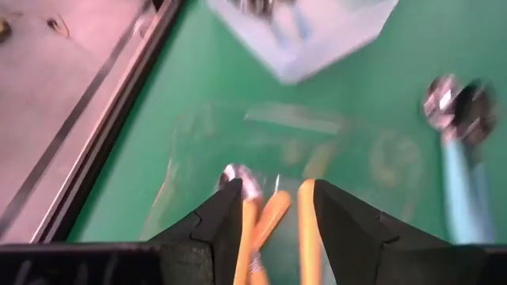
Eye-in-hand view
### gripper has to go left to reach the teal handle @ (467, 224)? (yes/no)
No

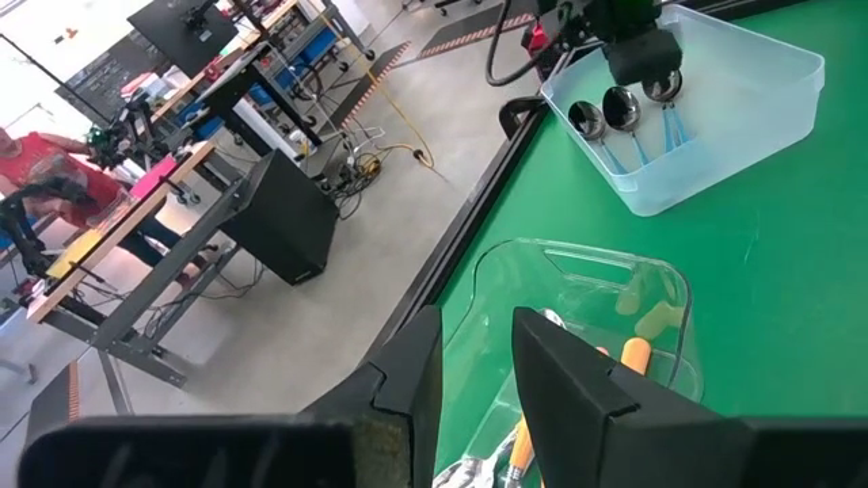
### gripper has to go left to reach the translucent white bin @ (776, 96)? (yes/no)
No

